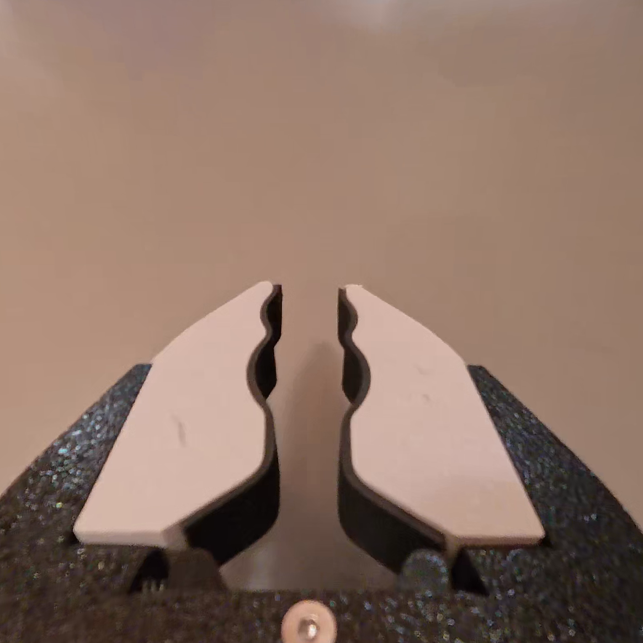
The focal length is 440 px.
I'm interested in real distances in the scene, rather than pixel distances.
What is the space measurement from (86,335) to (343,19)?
252mm

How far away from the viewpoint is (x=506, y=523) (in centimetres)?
6.5

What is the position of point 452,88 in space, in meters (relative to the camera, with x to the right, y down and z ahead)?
(0.073, -0.133, 0.256)

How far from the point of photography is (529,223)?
0.212 metres

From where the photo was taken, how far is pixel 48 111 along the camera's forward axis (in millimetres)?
248

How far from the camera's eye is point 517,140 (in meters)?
0.237

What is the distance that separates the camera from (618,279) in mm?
197

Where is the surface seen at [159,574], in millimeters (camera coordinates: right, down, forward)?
(-23, 36, 61)

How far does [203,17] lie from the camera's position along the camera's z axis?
0.949 ft

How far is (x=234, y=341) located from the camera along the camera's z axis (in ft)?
0.327

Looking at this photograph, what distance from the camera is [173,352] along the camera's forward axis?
0.096 meters

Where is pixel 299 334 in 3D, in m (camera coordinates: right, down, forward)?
(-0.010, 0.005, 0.184)

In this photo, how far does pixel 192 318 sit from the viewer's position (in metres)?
0.188

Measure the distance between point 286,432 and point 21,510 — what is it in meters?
0.107
